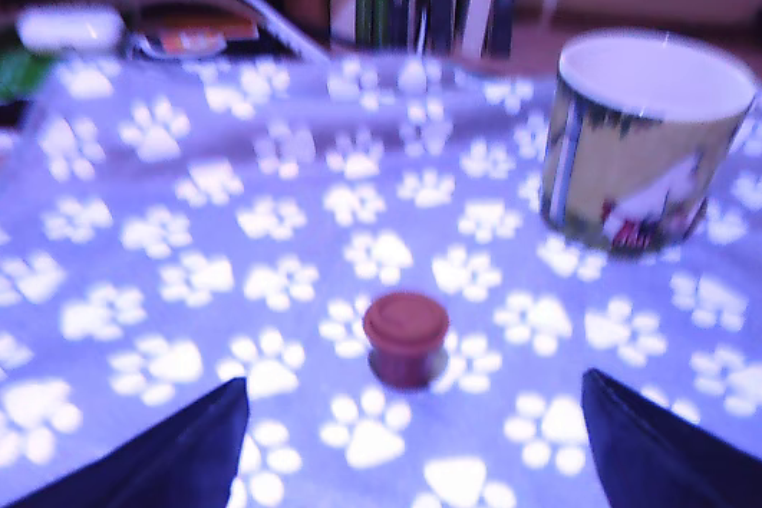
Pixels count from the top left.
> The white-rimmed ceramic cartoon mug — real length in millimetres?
Best guess, 110 millimeters.
